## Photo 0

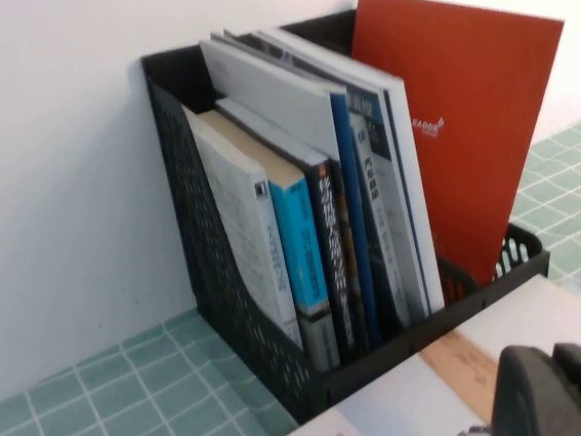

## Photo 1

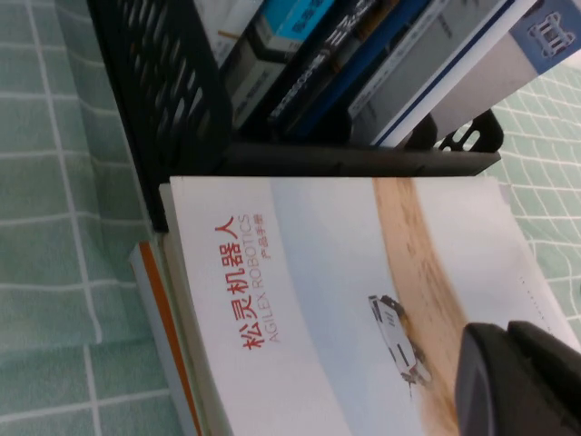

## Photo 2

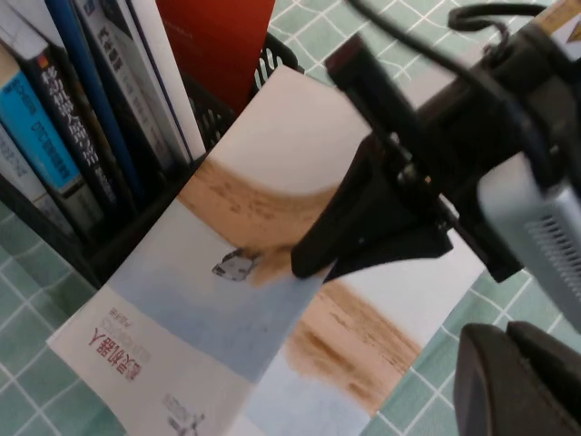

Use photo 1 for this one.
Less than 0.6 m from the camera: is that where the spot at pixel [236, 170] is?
Yes
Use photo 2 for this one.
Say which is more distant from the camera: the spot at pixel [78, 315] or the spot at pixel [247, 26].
The spot at pixel [247, 26]
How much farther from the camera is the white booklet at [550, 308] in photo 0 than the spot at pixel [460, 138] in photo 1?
0.071 m
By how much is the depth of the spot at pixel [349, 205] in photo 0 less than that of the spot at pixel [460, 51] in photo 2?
0.198 m
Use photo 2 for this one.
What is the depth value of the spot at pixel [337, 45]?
Roughly 0.621 m
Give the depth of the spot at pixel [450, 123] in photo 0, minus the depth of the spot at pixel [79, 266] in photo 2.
0.124 m
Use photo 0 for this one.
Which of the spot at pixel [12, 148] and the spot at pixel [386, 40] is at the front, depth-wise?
The spot at pixel [12, 148]
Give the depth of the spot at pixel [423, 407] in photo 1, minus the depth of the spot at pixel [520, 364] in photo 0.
0.181 m
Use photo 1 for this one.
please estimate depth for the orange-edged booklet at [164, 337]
Roughly 0.282 m
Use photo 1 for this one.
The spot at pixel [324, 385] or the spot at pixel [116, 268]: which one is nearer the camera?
The spot at pixel [324, 385]
